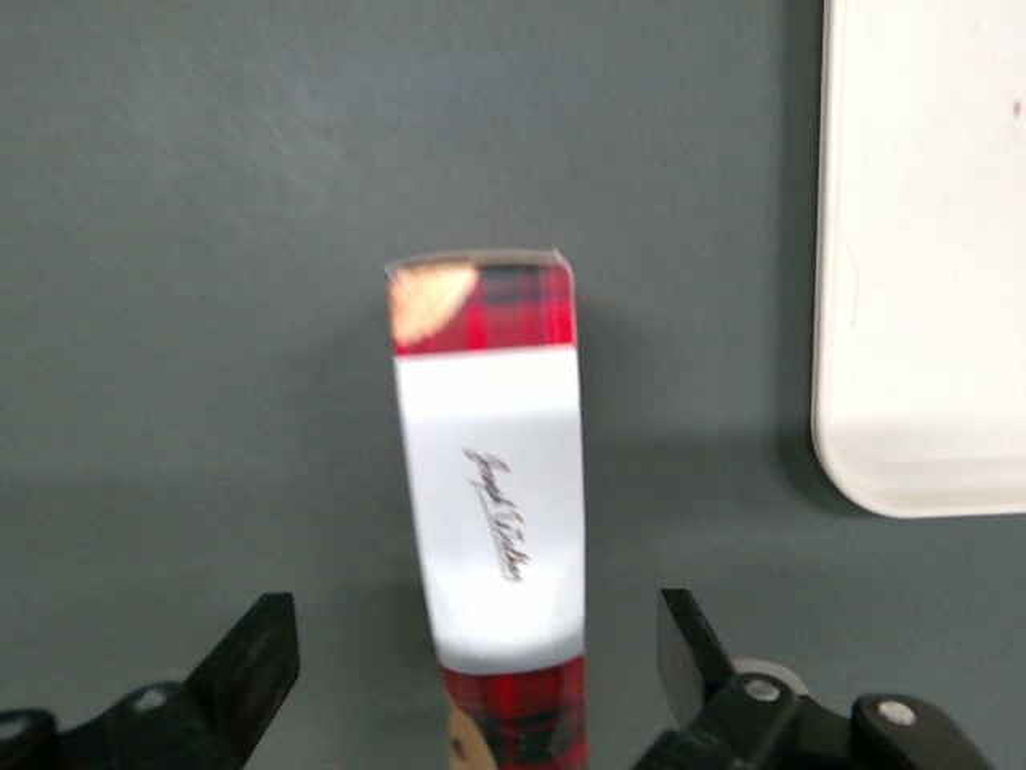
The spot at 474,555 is 0.086 metres above the tabletop.
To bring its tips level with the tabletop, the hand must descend 0.062 metres.
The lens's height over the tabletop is 0.215 metres.
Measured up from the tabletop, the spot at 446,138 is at 0.000 metres.
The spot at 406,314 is 0.086 metres above the tabletop.
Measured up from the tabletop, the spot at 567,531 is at 0.085 metres.
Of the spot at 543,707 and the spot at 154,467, the spot at 154,467 is lower.
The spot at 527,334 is 0.086 metres above the tabletop.
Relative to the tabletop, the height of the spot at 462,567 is 0.086 metres.
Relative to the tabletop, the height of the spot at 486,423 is 0.087 metres.
